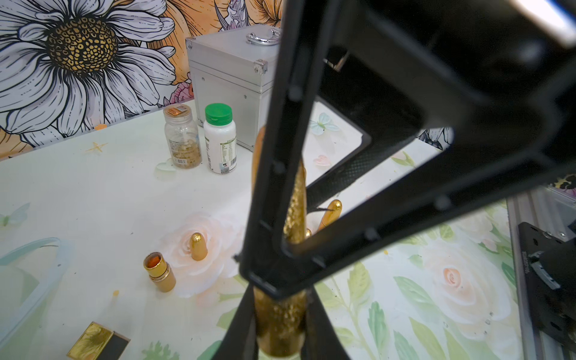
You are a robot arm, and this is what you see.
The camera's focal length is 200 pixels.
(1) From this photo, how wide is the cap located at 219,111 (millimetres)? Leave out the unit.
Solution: 38
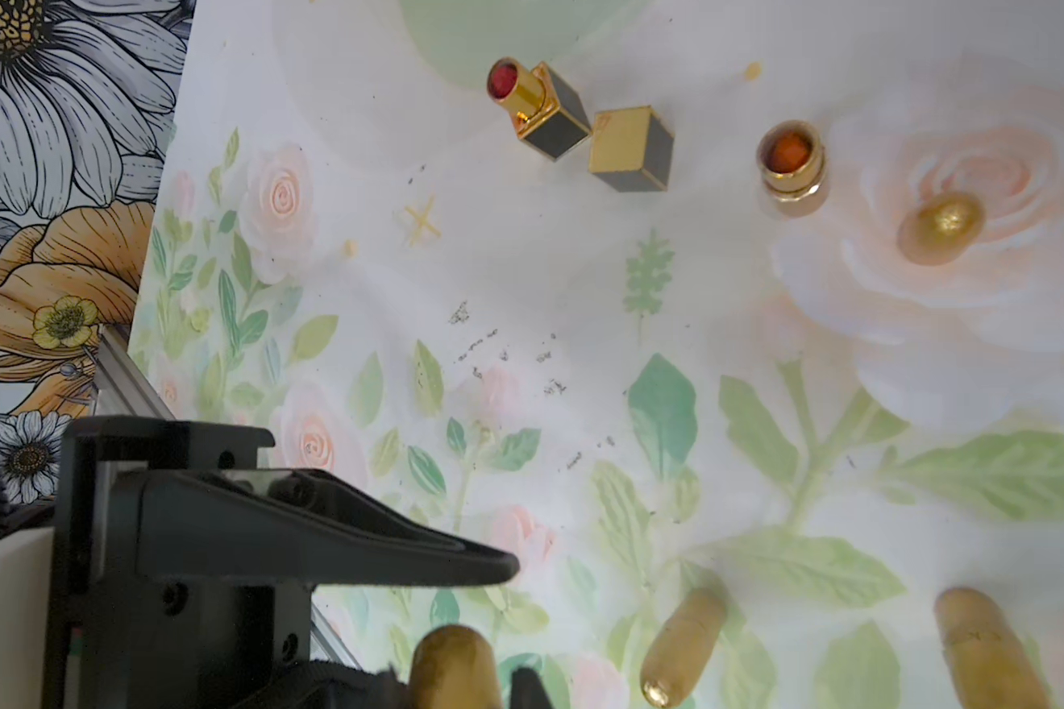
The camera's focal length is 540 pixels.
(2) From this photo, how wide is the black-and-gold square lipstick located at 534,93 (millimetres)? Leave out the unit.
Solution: 30
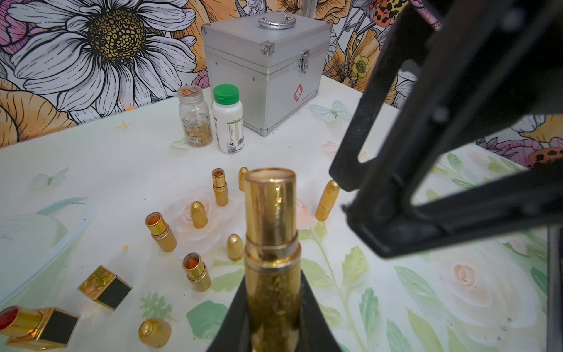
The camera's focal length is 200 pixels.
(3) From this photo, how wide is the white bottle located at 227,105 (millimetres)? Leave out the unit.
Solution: 47
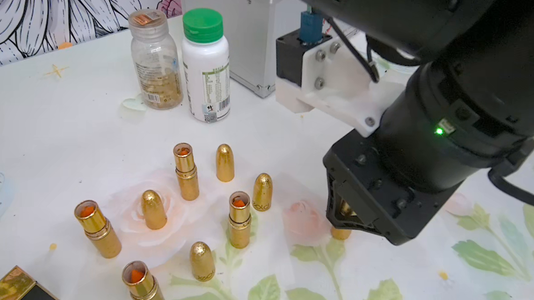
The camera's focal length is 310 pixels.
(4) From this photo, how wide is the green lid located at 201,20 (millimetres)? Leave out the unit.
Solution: 38
